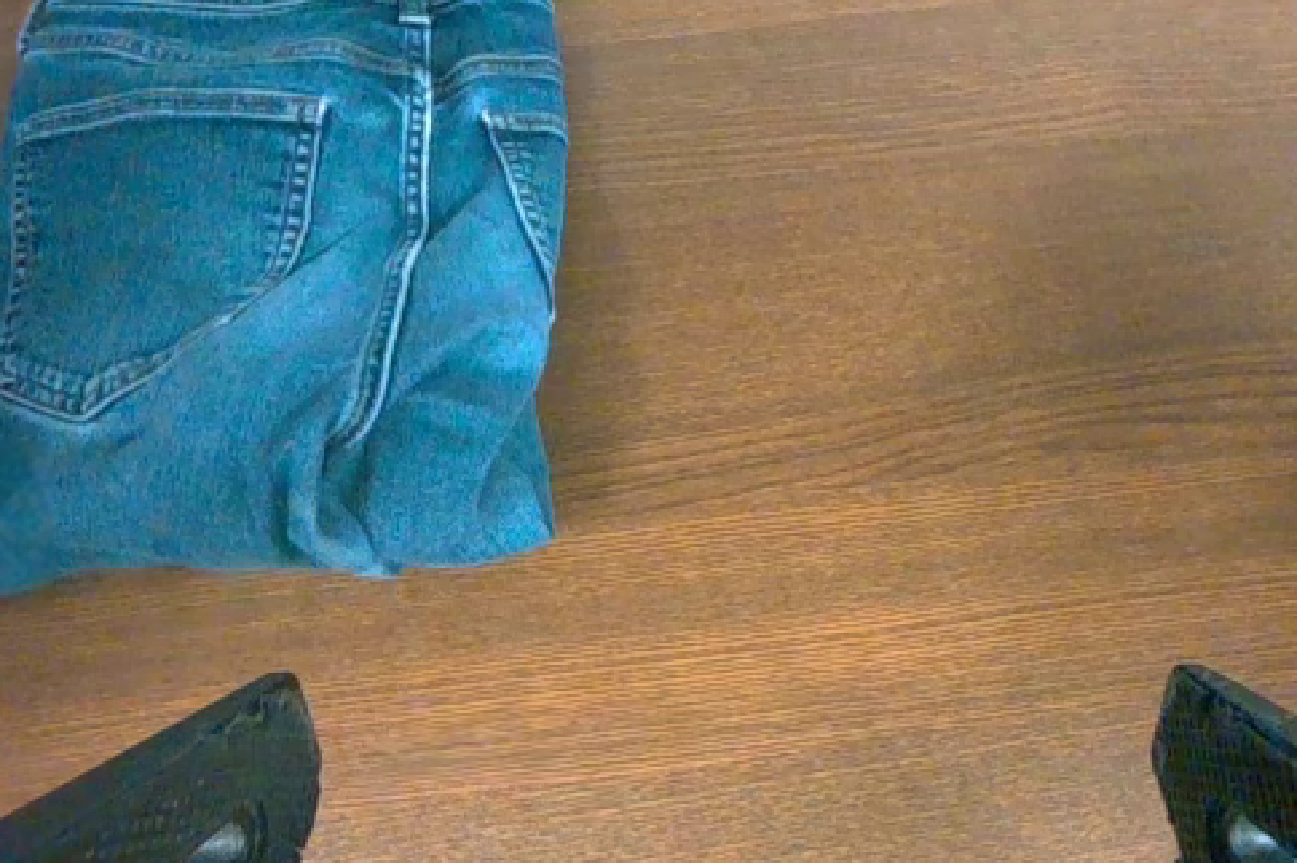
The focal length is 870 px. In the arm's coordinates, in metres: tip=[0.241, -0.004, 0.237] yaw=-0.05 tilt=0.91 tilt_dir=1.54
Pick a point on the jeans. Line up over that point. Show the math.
Jeans: pixel (242, 355)
Going straight down, the gripper lands at: (753, 798)
Gap right in the picture ≈ -0.182 m
Gap up in the picture ≈ 0.141 m
Picture right, in the arm's axes = (cos(yaw), sin(yaw)) = (cos(-0.05), sin(-0.05)) = (0.999, -0.050)
Picture up, in the arm's axes = (-sin(yaw), cos(yaw)) = (0.050, 0.999)
Move = gap right × picture right + gap up × picture up = -0.182 × (0.999, -0.050) + 0.141 × (0.050, 0.999) = (-0.175, 0.150) m
Target = tip + move = (0.241, -0.004) + (-0.175, 0.150) = (0.066, 0.146) m
Length of the move = √((-0.175)² + 0.150²) = 0.230 m
Lined up already (within 0.02 m)? 0.230 ≥ 0.02, so no
